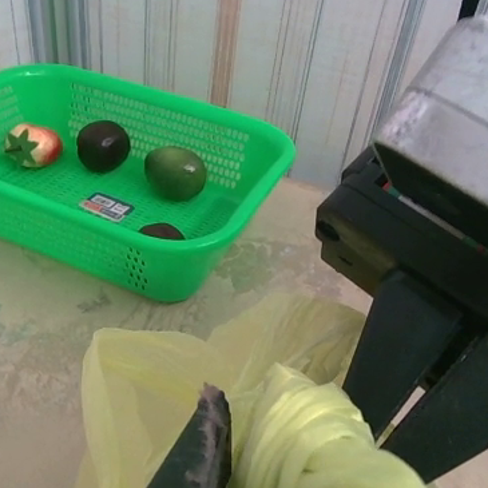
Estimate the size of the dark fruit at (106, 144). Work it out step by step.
True span ≈ 6.1 cm
Edge pixels: (78, 152), (129, 139)
Span in pixels = √((129 - 78)² + (152 - 139)²) = 53 px
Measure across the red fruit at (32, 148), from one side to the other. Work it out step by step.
True span ≈ 4.9 cm
Edge pixels: (29, 166), (38, 125)
Span in pixels = √((38 - 29)² + (166 - 125)²) = 42 px
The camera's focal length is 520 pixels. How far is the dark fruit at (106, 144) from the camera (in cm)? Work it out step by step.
Distance = focal length × true span / span in pixels = 520 × 6.1 / 53 = 59.8 cm
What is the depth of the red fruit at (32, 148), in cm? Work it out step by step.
Distance = focal length × true span / span in pixels = 520 × 4.9 / 42 = 60.7 cm
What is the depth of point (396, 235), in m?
0.13
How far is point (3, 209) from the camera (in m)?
0.47
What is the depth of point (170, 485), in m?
0.07
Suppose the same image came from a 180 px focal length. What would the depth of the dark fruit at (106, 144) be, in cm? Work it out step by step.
Distance = focal length × true span / span in pixels = 180 × 6.1 / 53 = 20.7 cm
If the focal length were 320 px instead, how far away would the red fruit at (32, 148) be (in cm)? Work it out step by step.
Distance = focal length × true span / span in pixels = 320 × 4.9 / 42 = 37.3 cm
